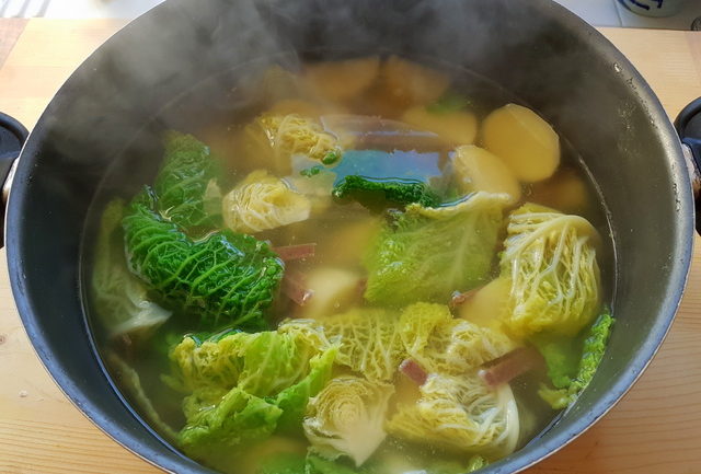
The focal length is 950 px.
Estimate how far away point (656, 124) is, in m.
0.380
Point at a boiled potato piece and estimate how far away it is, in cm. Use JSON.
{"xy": [523, 142], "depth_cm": 46.0}
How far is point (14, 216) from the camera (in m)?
0.355
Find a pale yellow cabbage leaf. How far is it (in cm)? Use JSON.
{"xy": [550, 272], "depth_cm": 40.5}
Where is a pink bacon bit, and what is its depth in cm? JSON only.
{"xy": [510, 366], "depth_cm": 39.3}
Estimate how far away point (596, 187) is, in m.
0.452
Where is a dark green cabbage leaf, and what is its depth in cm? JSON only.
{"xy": [202, 268], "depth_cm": 39.9}
